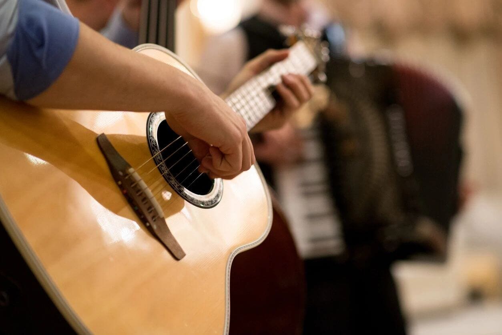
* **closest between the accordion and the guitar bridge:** The guitar bridge
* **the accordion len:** 0.44m
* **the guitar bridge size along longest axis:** 0.16m
